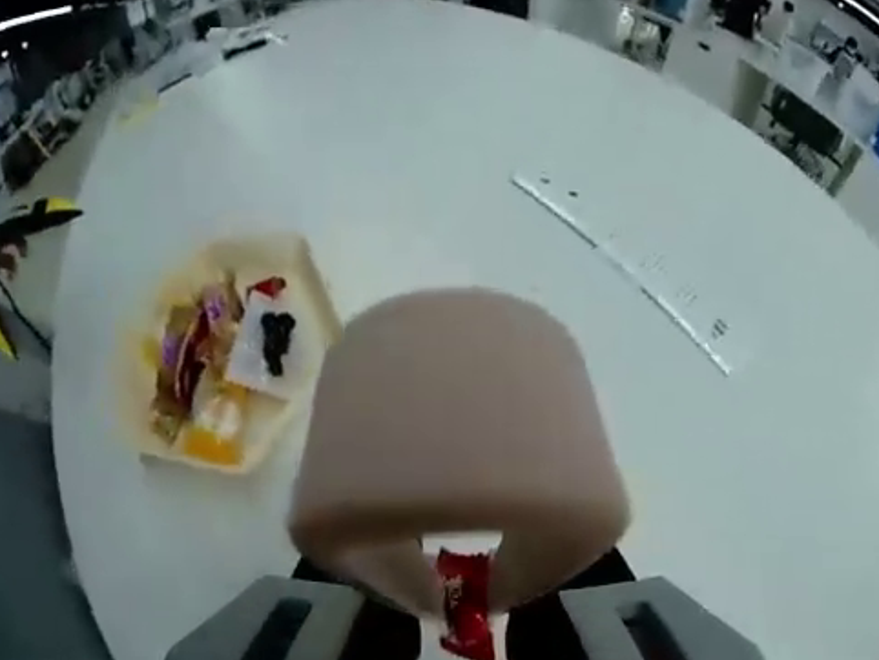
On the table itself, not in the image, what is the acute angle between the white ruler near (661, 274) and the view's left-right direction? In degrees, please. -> 55 degrees
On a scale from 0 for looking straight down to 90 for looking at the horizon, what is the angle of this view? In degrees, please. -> 32 degrees
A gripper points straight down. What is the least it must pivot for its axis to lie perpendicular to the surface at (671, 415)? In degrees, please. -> 0 degrees
